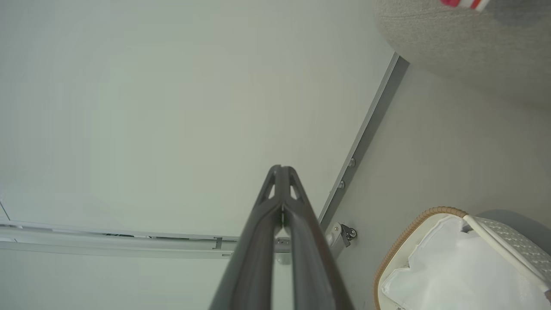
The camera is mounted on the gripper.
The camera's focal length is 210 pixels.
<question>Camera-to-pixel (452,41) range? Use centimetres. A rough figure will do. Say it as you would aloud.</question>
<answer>Twenty centimetres</answer>
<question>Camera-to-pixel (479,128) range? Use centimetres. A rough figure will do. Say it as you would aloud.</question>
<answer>Forty-three centimetres</answer>
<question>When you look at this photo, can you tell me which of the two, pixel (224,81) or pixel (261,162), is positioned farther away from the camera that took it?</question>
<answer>Pixel (261,162)</answer>
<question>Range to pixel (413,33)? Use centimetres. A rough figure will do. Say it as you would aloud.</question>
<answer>Twenty-four centimetres</answer>
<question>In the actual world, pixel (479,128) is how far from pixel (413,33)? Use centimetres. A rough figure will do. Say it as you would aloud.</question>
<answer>Thirty-four centimetres</answer>
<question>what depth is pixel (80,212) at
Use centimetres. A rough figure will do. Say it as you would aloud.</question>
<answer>Sixty-nine centimetres</answer>
